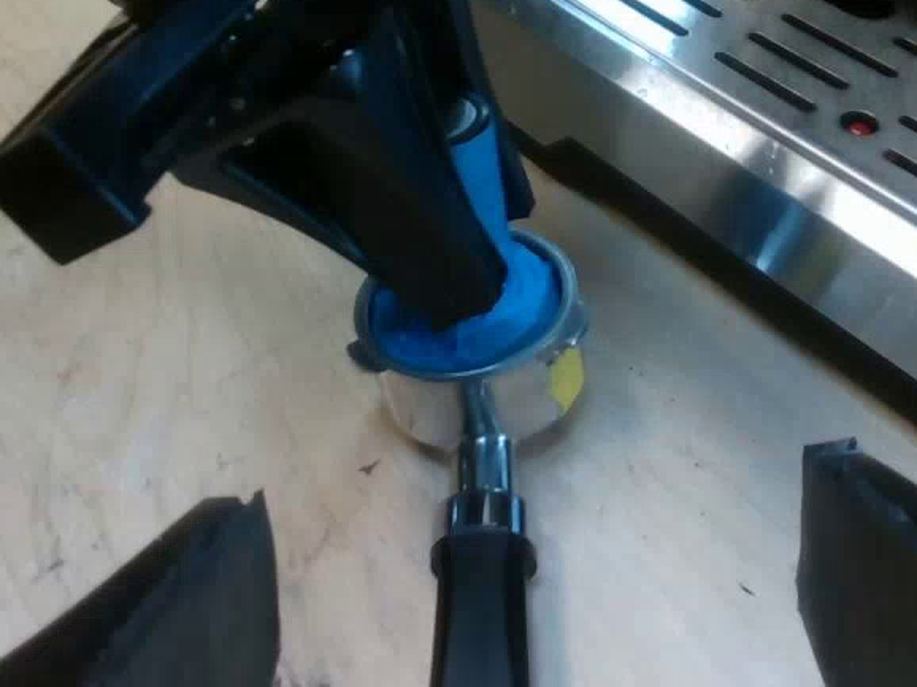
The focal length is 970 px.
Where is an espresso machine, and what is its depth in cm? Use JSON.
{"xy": [824, 165], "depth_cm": 26.4}
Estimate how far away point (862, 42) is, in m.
0.30
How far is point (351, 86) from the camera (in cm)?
17.9
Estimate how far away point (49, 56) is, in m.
0.39
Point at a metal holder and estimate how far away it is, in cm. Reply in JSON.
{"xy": [476, 394], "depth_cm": 24.3}
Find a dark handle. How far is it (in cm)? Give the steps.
Position in the image: (479, 606)
Edge pixels: (437, 608), (524, 608)
Span in the image = 524 - 437 = 87 px
True span ≈ 2.0 cm
Distance = focal length · true span / span in the image = 970 · 2.0 / 87 = 22.3 cm
